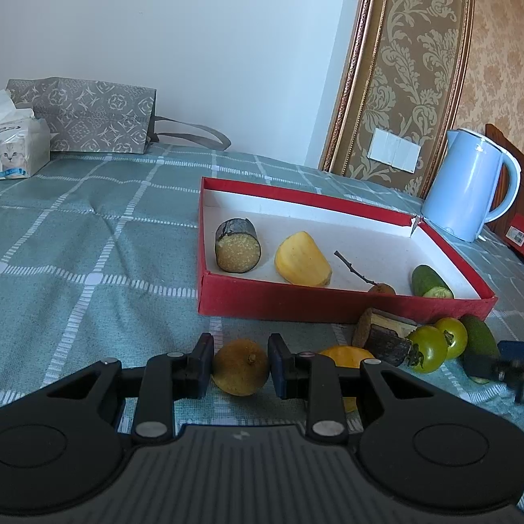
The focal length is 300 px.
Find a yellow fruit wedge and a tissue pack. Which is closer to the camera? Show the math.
Yellow fruit wedge: pixel (300, 260), depth ≈ 23.8 cm
Tissue pack: pixel (11, 150), depth ≈ 29.6 cm
Depths: 23.8 < 29.6
Closer: yellow fruit wedge
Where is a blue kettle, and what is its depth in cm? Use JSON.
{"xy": [457, 204], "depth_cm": 50.8}
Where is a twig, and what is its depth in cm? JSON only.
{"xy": [336, 253], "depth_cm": 30.3}
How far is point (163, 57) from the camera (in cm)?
61.1
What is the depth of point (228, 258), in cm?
23.1
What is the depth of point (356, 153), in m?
0.728
